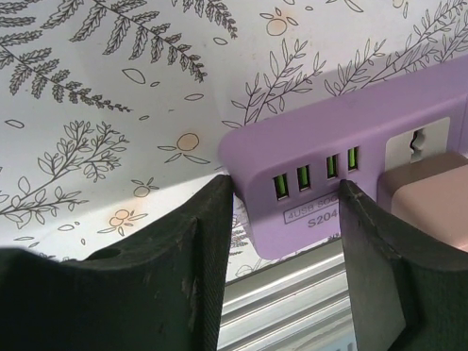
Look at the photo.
The gripper's remaining advance to be level with the purple socket block at (360, 124) is 16 millimeters.
The side of the gripper that the purple socket block at (360, 124) is on is the right.
